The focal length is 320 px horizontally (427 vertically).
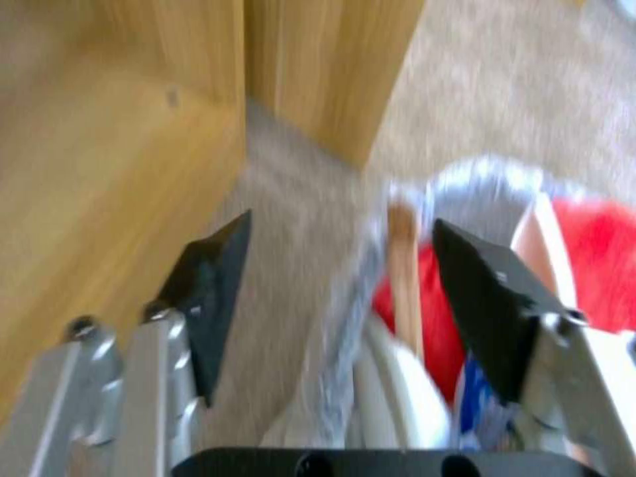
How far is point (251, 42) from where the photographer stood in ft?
1.50

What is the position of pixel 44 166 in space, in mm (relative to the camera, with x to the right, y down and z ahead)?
(-294, -61, 343)

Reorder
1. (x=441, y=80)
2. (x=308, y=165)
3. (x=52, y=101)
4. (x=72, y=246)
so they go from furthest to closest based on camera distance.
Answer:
(x=441, y=80)
(x=308, y=165)
(x=52, y=101)
(x=72, y=246)

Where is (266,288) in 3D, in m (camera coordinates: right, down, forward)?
(-0.065, 0.046, 0.425)

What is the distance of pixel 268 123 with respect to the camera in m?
0.53

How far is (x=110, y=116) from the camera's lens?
0.37 meters

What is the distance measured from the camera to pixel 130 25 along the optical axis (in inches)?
15.79

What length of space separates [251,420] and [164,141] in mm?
261

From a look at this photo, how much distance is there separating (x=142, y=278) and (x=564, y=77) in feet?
3.17

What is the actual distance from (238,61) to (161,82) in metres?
0.12

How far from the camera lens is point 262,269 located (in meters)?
0.43

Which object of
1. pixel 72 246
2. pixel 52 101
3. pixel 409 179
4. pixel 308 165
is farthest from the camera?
pixel 409 179

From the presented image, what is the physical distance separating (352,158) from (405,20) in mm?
190

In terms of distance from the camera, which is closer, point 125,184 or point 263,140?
point 125,184

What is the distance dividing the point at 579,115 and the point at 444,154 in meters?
0.38

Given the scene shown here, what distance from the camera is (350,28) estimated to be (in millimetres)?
366

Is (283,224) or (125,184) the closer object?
(125,184)

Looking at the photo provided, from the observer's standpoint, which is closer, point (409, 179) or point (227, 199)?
point (227, 199)

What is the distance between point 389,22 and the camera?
34.1cm

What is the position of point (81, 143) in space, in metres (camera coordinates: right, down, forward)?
(-0.262, -0.082, 0.354)

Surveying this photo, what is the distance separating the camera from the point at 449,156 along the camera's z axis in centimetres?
62.4

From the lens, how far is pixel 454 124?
2.172 feet

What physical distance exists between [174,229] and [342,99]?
247mm
